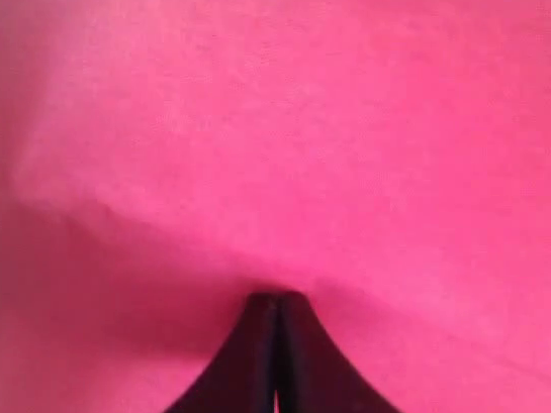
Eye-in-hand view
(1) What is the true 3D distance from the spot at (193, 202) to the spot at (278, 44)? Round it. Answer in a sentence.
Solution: That's roughly 0.04 m.
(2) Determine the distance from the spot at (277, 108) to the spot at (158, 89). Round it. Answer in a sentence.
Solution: I'd say 0.02 m.
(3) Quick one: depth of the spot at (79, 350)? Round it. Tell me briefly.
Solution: Approximately 0.12 m.
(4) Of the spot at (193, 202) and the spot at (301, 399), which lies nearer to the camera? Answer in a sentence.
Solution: It's the spot at (301, 399).
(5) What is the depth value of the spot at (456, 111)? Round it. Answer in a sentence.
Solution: Its depth is about 0.10 m.
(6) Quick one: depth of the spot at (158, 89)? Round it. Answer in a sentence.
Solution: The spot at (158, 89) sits about 0.09 m away.
